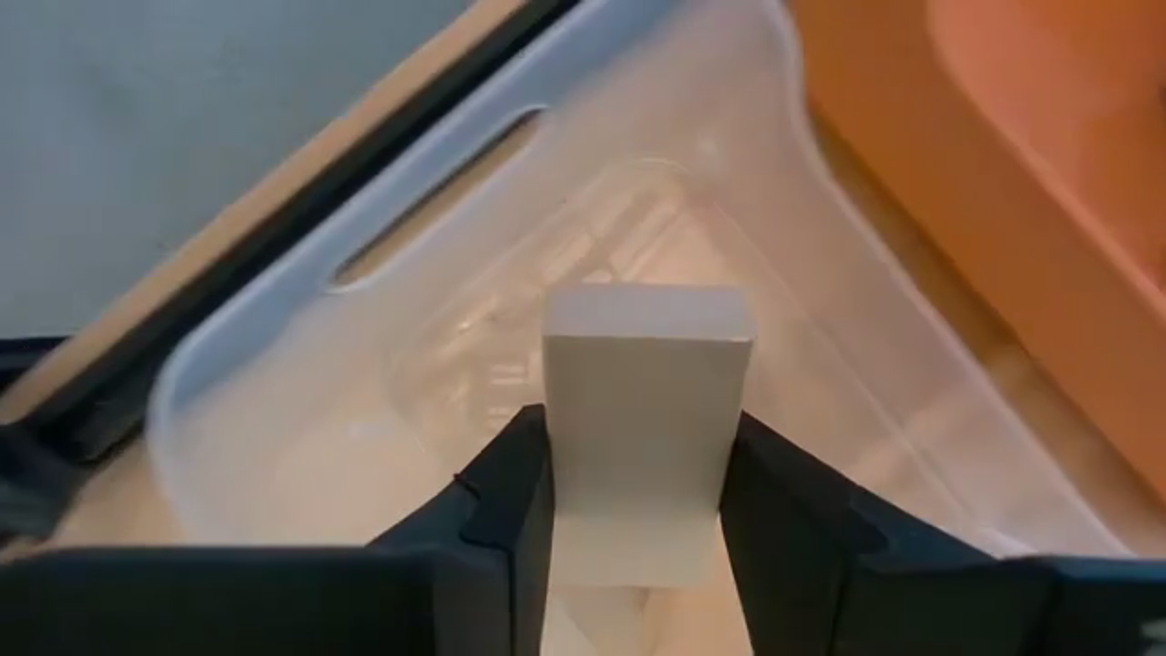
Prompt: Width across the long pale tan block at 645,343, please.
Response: 2.8 cm

